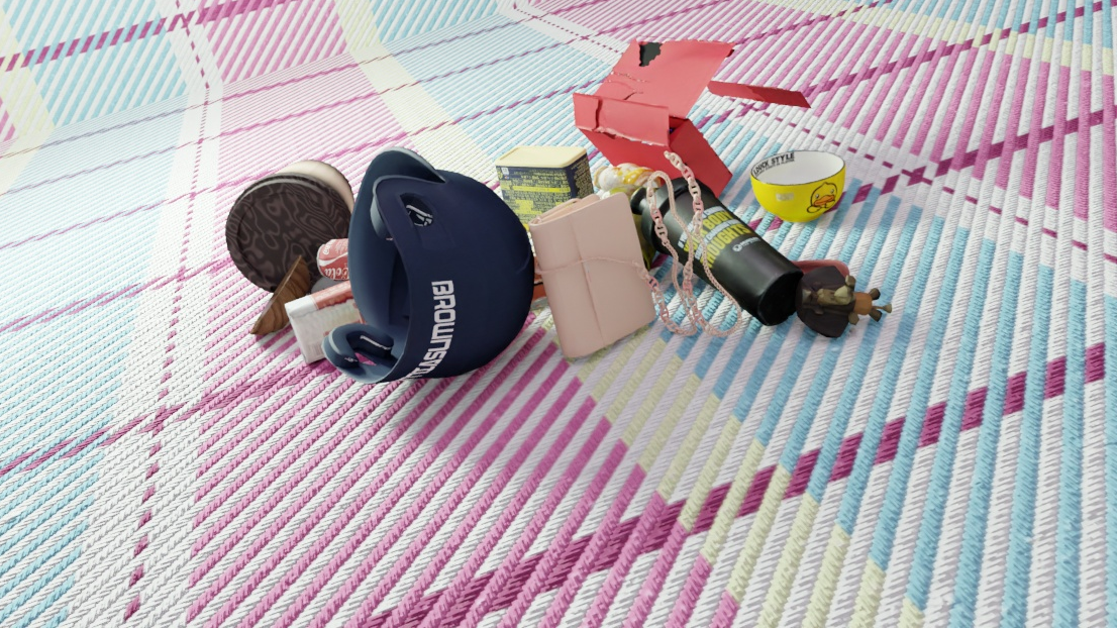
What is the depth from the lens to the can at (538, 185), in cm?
132.7
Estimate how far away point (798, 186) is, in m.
1.16
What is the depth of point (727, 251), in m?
0.98
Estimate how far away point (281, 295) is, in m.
1.18
